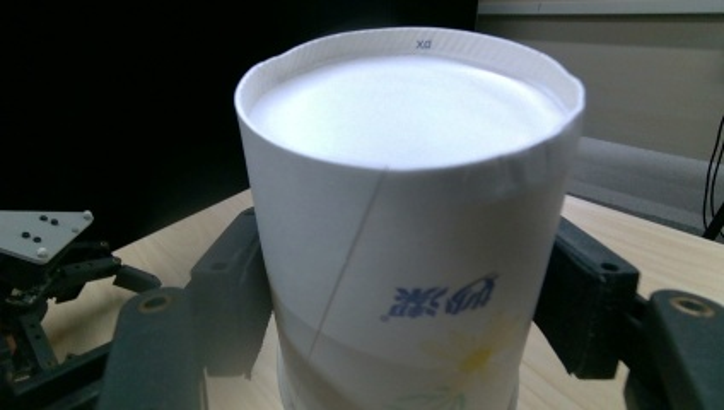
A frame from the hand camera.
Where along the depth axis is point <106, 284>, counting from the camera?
It's 40.1 cm away.

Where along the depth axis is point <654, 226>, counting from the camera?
It's 37.0 cm away.

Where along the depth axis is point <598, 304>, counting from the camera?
It's 6.8 cm away.

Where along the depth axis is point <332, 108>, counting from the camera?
It's 6.7 cm away.

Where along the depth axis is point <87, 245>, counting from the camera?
It's 34.7 cm away.

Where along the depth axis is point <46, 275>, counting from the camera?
It's 28.9 cm away.

